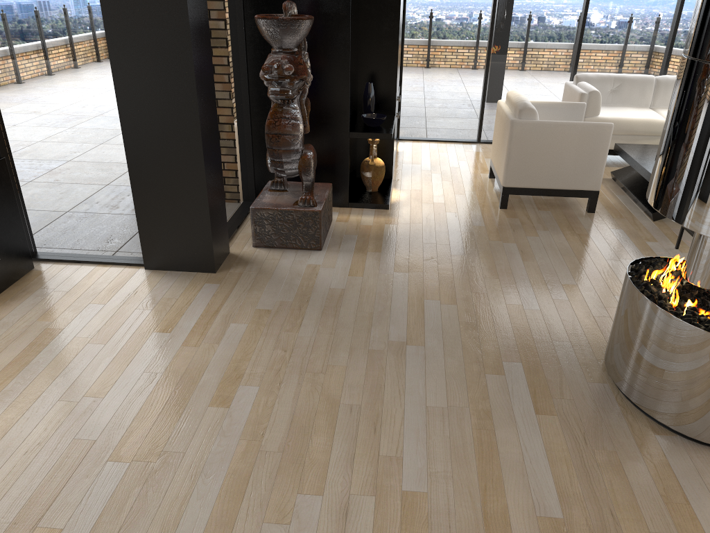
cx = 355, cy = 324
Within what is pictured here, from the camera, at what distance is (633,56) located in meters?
6.86

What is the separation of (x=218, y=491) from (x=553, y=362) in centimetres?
183

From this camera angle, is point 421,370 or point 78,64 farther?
point 78,64

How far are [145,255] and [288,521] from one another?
2.46 metres

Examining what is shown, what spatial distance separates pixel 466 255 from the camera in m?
4.41

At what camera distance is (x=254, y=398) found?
289 centimetres

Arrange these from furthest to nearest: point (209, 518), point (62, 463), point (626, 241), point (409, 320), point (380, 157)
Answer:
point (380, 157), point (626, 241), point (409, 320), point (62, 463), point (209, 518)

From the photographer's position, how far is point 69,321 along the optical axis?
3.49 m

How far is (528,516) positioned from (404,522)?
47 cm

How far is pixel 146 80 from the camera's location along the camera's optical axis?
11.5 feet

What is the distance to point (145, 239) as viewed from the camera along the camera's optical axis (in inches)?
158

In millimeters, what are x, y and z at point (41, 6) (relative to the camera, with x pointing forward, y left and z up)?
(3461, 1774, 1800)

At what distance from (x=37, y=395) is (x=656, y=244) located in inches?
169

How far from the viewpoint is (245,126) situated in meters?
5.00

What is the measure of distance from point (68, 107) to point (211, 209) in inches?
40.5

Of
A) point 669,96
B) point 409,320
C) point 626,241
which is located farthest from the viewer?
point 669,96

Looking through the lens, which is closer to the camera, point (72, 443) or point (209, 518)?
point (209, 518)

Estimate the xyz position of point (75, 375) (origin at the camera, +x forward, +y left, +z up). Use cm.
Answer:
(303, 139, -25)

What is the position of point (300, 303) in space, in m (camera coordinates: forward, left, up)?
(3.73, 0.33, 0.13)

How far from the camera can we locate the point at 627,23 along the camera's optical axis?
264 inches

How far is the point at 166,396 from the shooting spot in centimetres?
289

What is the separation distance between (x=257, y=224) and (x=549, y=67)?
450cm

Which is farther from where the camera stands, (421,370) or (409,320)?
(409,320)
